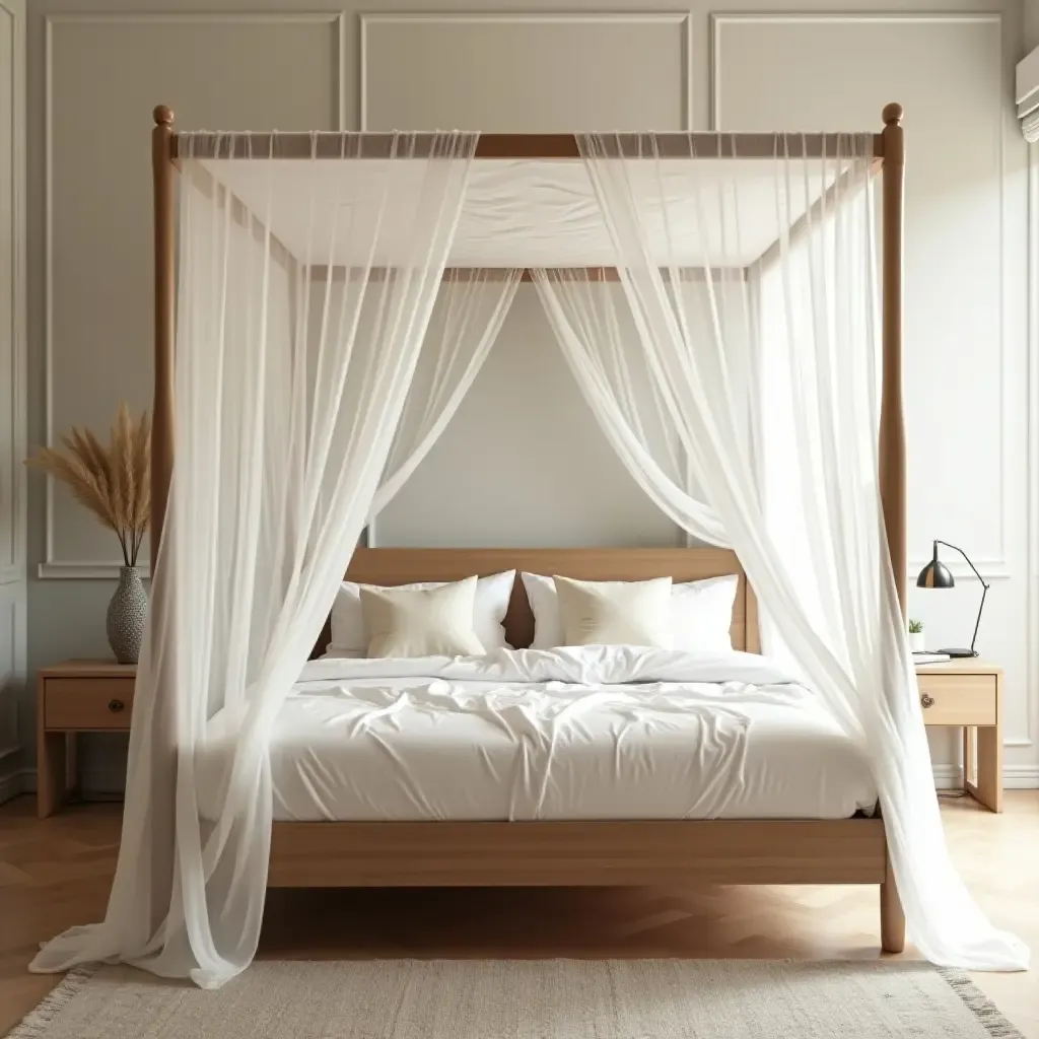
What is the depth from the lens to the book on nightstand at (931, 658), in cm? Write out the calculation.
Edges: (912, 658), (950, 657)
Physical size parallel to the image plane: about 14.6 cm
Size in the image = sqrt((950 - 912)^2 + (658 - 657)^2) = 38 px
Focal length: about 1170 px
Depth = focal length * physical size / size in the image = 1170 * 14.6 / 38 = 449.5 cm
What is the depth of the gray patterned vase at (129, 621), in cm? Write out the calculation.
Edges: (132, 566), (120, 663)
Physical size parallel to the image plane: about 38.3 cm
Size in the image = sqrt((132 - 120)^2 + (663 - 566)^2) = 98 px
Depth = focal length * physical size / size in the image = 1170 * 38.3 / 98 = 457.3 cm
